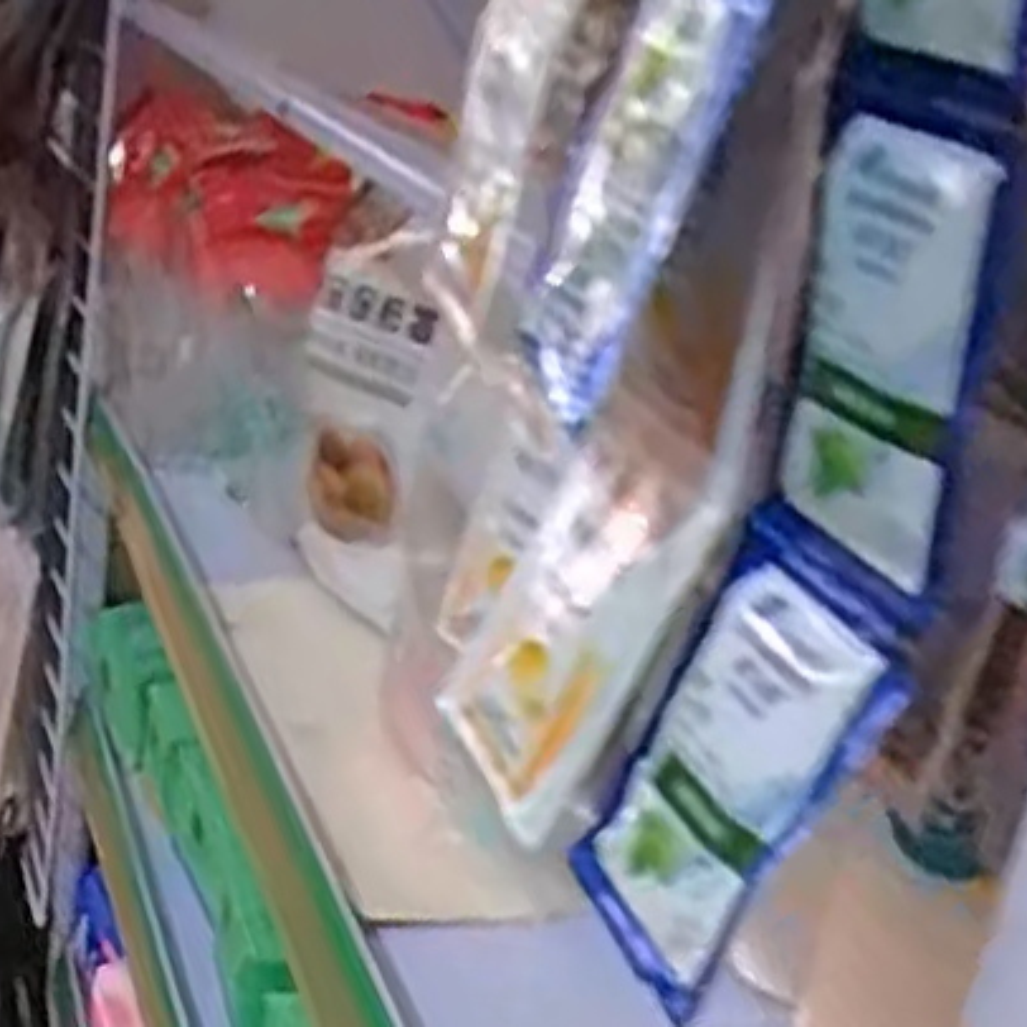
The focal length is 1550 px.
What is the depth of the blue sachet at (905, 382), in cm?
21.4
